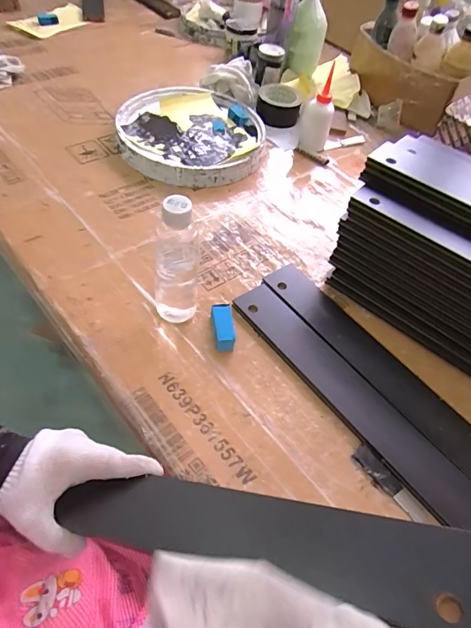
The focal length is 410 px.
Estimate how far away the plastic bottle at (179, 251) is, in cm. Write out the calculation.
Opposite edges: (178, 194), (175, 324)
Actual span ≈ 16.2 cm
Span in the image = √((178 - 175)² + (324 - 194)²) = 130 px
Distance = focal length · actual span / span in the image = 410 · 16.2 / 130 = 51.1 cm
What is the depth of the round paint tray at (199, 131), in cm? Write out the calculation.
Opposite edges: (116, 136), (266, 136)
Actual span ≈ 30.1 cm
Span in the image = 266 - 116 = 150 px
Distance = focal length · actual span / span in the image = 410 · 30.1 / 150 = 82.3 cm
